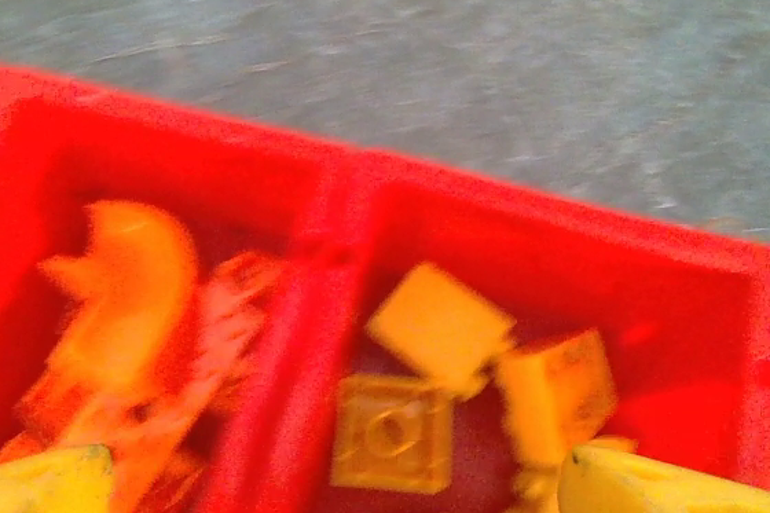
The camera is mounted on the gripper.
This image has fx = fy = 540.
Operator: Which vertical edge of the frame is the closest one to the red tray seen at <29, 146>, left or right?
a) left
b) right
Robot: a) left
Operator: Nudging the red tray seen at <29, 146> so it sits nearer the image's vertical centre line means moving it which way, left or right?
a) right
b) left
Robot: a) right
